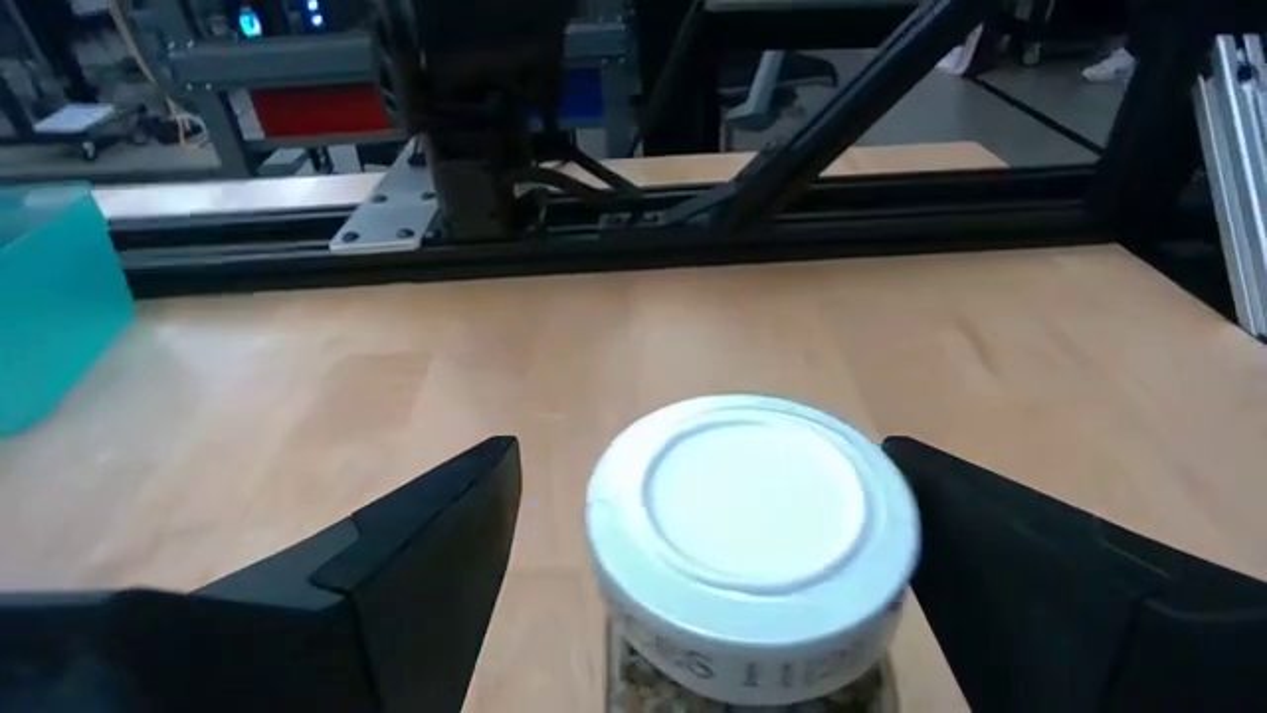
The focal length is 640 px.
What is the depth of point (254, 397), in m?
0.28
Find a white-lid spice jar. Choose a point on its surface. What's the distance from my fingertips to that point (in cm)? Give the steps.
Where the fingertips would meet: at (698, 475), depth ≈ 11.0 cm
White-lid spice jar: at (755, 517), depth ≈ 8.1 cm
Ahead = object depth - fingertip depth = 8.1 - 11.0 = -2.9 cm
Right of the fingertips ≈ 0.5 cm
Down from the fingertips ≈ 0.1 cm
Distance = √(ahead² + right² + down²) = √((-2.9)² + 0.5² + 0.1²) = 2.9 cm
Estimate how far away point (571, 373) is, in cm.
28.5
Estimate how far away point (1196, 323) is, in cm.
29.4
